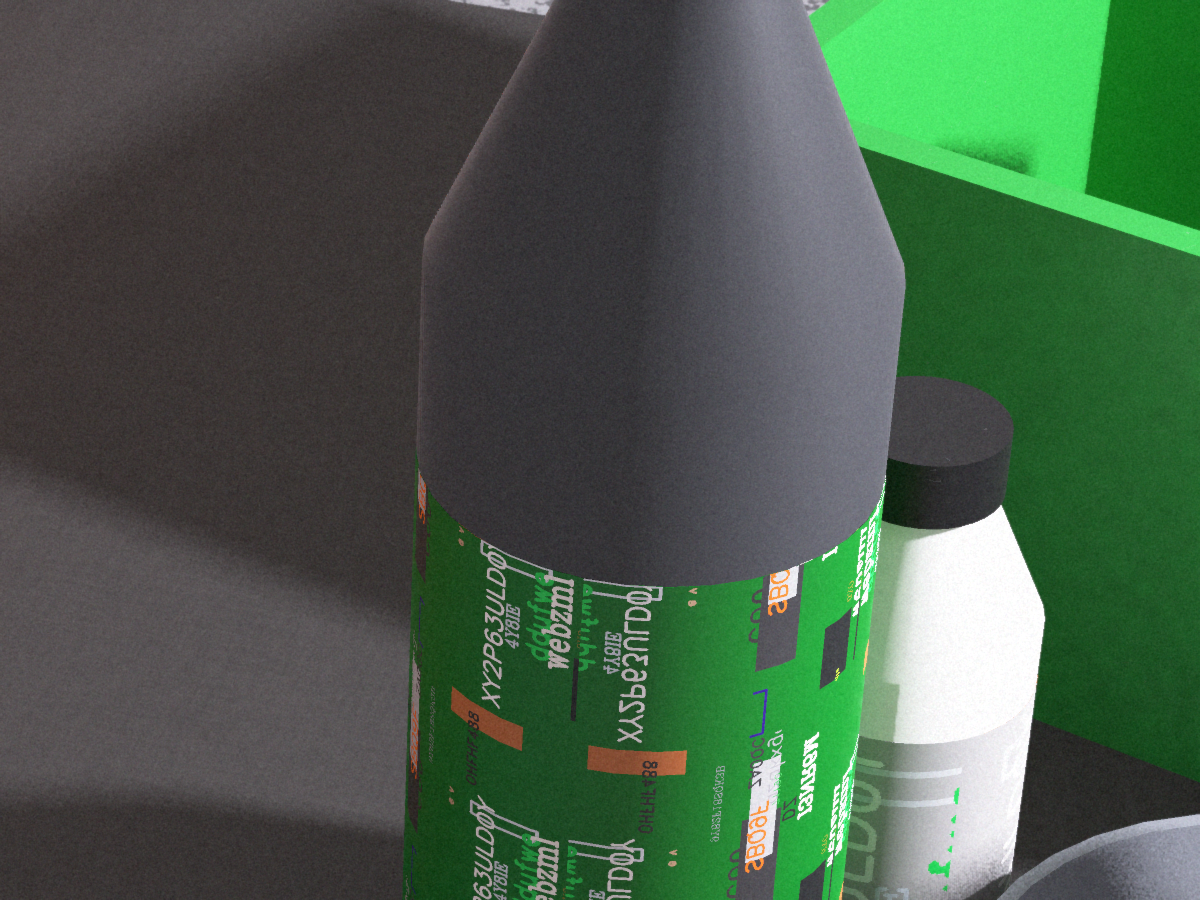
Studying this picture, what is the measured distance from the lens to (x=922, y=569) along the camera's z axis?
2.278 feet

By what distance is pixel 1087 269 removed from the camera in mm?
785

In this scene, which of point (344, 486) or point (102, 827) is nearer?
point (102, 827)

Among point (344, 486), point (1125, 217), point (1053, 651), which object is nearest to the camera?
point (1125, 217)

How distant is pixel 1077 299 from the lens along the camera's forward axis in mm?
789

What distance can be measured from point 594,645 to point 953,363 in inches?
8.39

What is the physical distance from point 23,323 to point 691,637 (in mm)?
379

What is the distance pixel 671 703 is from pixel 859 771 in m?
0.094

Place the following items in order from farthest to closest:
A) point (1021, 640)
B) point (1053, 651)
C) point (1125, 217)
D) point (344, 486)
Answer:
point (344, 486) > point (1053, 651) > point (1125, 217) > point (1021, 640)

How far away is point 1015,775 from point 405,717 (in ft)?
0.522

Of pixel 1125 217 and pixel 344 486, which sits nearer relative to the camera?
pixel 1125 217

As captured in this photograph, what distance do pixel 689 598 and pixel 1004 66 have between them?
1.142 ft

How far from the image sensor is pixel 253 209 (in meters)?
1.012

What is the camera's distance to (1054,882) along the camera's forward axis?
72.5cm

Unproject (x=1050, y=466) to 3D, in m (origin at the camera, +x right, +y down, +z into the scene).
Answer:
(0.092, 0.003, 0.811)

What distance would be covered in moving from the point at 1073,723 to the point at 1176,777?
2.5cm

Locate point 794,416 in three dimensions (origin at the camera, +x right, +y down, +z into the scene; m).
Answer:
(0.029, -0.005, 0.601)

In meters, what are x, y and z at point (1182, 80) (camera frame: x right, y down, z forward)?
(0.143, -0.091, 0.978)

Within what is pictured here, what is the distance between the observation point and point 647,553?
608 millimetres

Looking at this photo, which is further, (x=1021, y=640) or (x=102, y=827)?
(x=102, y=827)

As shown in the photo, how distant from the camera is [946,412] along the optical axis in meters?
0.699

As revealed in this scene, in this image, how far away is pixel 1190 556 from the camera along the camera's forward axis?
2.632 ft

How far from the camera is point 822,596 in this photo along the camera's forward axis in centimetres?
62.6
